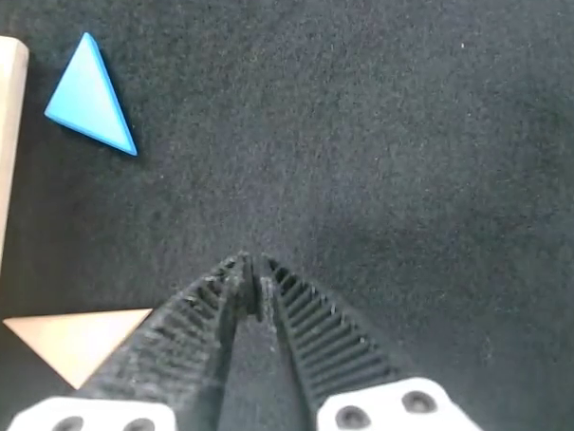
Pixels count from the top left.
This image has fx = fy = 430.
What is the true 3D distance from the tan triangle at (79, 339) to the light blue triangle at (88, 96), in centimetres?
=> 8.5
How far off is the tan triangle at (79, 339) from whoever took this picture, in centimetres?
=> 15.1
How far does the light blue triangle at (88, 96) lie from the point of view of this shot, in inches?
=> 6.0
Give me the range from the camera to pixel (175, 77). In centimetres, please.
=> 16.4
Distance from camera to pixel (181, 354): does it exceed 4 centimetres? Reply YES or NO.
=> YES.
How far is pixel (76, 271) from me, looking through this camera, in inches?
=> 6.1
